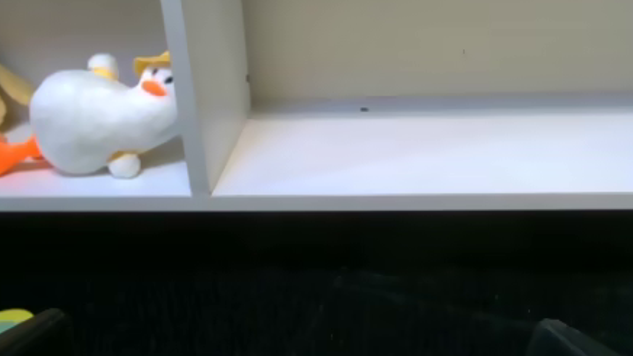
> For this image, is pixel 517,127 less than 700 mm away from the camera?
yes
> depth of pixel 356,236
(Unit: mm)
380 mm
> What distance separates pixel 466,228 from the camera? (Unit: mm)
377 mm
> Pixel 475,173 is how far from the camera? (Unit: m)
0.35 m
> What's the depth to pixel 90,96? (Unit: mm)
349 mm
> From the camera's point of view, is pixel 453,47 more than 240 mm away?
yes
